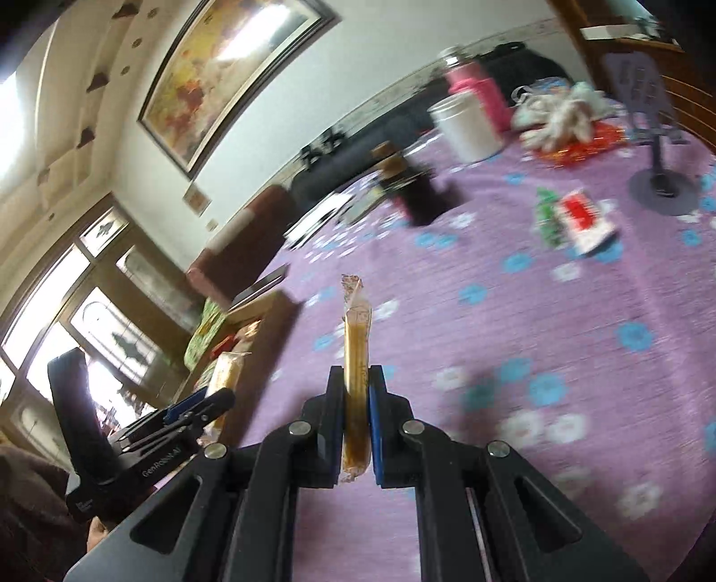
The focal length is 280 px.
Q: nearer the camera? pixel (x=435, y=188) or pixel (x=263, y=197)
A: pixel (x=435, y=188)
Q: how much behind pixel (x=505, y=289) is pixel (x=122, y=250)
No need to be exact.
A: about 88 inches
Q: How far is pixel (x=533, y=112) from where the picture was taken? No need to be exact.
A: about 11 inches
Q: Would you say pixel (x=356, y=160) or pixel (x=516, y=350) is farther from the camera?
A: pixel (x=356, y=160)
